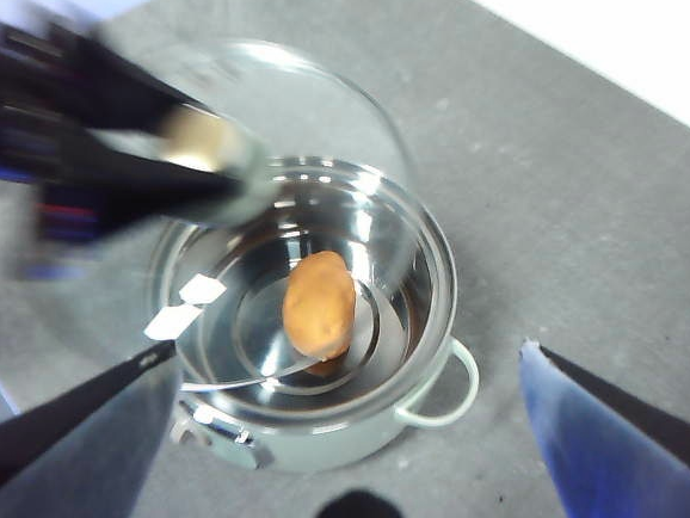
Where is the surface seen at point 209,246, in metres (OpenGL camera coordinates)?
(-0.119, 0.011, -0.472)

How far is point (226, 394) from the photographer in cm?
37.8

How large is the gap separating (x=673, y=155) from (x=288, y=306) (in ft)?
1.713

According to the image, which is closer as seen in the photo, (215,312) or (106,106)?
(106,106)

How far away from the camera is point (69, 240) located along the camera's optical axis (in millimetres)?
236

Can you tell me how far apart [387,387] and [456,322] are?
0.187 metres

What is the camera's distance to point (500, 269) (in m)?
0.573

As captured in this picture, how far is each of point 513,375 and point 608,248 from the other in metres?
0.190

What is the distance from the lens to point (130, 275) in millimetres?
562

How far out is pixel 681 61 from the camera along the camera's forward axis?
2.108 ft

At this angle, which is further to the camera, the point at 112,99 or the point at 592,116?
the point at 592,116

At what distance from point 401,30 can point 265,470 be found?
0.611m

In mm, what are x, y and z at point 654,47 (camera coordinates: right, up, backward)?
(381, 261, -655)

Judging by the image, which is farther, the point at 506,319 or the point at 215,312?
the point at 506,319

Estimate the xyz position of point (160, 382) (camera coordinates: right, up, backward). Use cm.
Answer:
(-3.9, -2.6, -11.5)

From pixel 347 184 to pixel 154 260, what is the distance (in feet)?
0.551

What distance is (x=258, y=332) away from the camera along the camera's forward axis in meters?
0.498

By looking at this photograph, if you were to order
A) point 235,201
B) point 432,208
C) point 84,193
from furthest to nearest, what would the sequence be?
point 432,208 → point 235,201 → point 84,193

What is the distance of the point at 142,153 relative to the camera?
0.275 metres

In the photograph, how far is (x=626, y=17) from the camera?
2.163 feet

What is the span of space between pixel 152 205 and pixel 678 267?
1.810 feet

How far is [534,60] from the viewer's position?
74.0cm

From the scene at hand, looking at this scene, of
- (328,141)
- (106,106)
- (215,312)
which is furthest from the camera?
(328,141)
